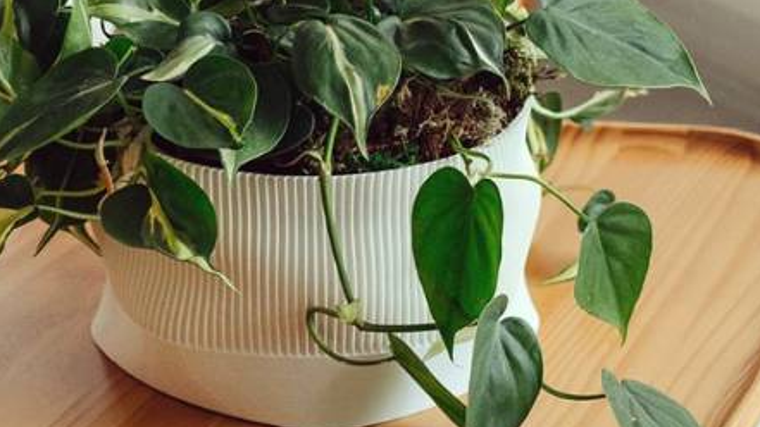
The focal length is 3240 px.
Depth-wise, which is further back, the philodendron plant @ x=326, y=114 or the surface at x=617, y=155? The surface at x=617, y=155.
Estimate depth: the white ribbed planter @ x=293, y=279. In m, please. 1.610 metres.
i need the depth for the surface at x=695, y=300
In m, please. 1.728 metres.
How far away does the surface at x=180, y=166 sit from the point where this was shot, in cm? 159.6 centimetres.
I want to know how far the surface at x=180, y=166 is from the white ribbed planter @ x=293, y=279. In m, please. 0.081 metres.
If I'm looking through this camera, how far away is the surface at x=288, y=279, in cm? 161.1 centimetres.
